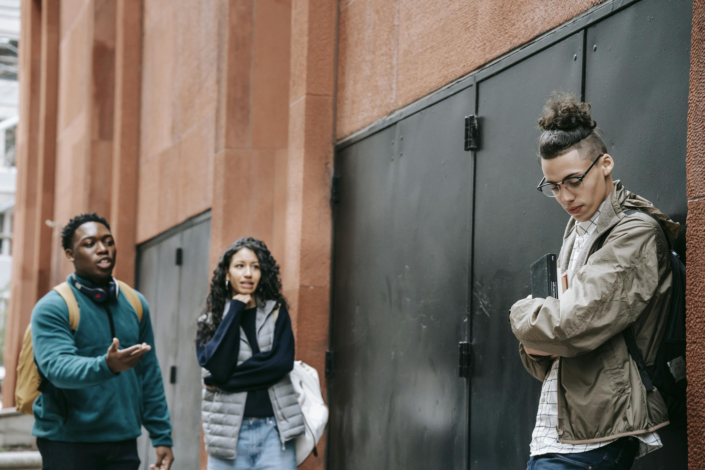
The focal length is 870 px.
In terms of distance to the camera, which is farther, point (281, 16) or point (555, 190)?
point (281, 16)

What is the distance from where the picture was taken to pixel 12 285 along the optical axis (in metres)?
19.8

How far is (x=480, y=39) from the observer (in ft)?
16.7

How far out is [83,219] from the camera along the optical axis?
5.37 meters

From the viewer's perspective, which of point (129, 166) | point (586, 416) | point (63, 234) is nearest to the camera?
point (586, 416)

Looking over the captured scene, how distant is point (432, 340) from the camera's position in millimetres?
5441

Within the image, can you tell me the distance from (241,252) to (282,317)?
529 mm

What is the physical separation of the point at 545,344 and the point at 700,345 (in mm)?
525

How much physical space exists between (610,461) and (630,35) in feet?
6.23

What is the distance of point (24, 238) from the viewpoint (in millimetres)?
19750

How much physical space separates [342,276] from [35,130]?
50.8 ft

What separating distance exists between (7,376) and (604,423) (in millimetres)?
18427

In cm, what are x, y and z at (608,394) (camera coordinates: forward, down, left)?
(277, 51, -82)

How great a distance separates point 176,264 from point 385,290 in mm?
5050

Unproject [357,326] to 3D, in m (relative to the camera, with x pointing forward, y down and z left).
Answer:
(6.62, 0.70, -0.04)

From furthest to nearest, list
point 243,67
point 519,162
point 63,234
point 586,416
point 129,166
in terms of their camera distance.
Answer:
point 129,166, point 243,67, point 63,234, point 519,162, point 586,416

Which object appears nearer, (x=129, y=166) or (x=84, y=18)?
(x=129, y=166)

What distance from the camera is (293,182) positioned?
7.32 m

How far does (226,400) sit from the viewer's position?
16.9ft

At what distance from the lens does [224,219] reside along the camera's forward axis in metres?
8.66

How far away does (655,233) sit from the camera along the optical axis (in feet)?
9.36

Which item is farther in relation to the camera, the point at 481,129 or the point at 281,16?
the point at 281,16

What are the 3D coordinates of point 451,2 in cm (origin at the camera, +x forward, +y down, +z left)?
(543, -145, -62)
